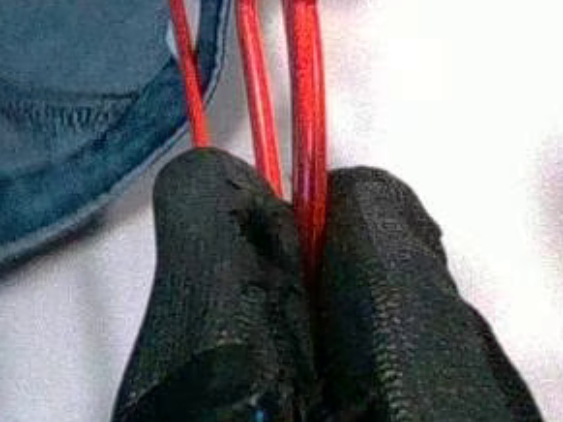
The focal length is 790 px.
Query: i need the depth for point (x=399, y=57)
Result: 10.6 in.
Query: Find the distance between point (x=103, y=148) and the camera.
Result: 8.4 in.
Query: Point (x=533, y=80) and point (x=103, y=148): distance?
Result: 5.5 in.
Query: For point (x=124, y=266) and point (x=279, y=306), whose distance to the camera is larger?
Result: Point (x=124, y=266).
